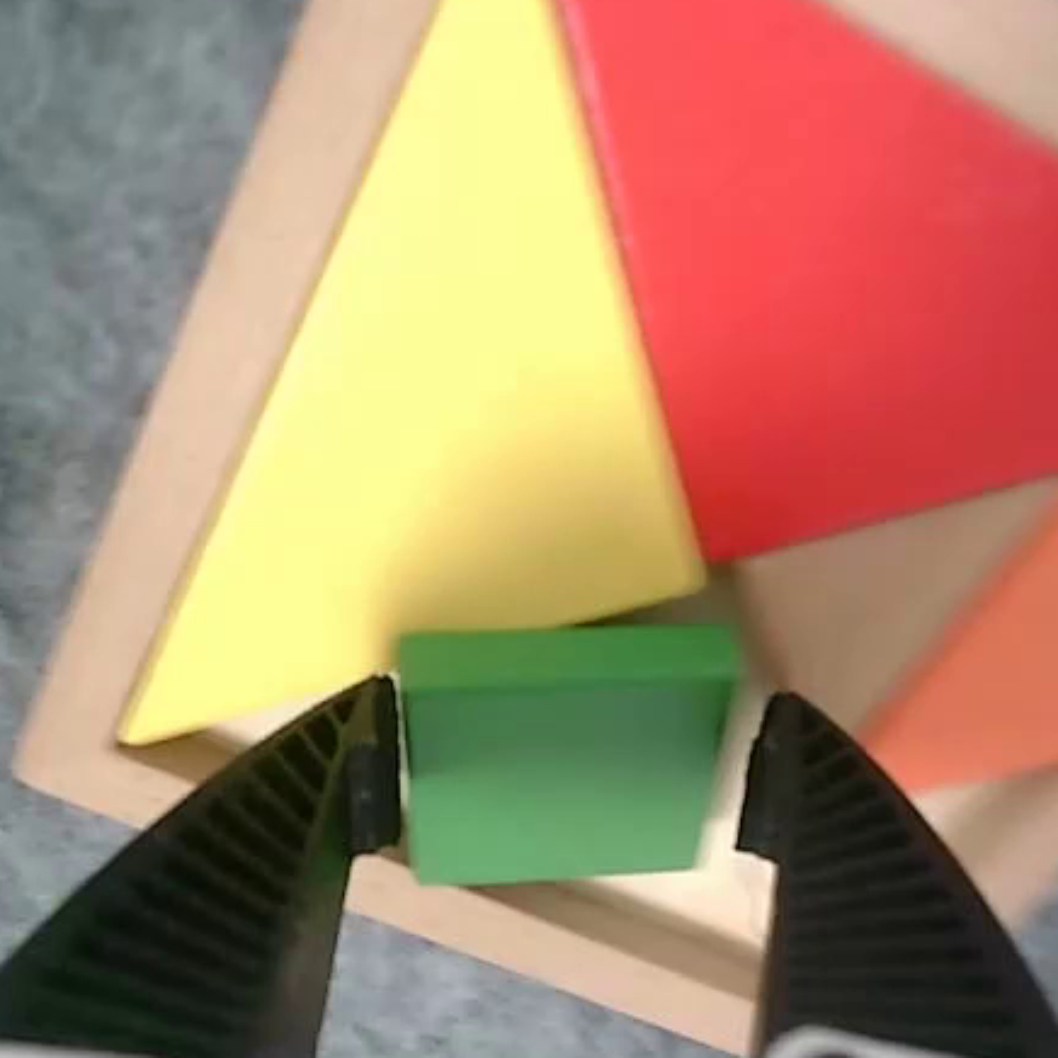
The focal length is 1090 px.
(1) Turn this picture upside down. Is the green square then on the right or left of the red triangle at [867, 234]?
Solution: right
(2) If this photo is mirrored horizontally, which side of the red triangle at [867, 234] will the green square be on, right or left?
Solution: right
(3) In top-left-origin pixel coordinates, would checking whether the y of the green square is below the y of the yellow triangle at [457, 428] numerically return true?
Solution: no
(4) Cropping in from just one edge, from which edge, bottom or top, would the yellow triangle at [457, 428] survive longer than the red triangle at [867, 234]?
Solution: top
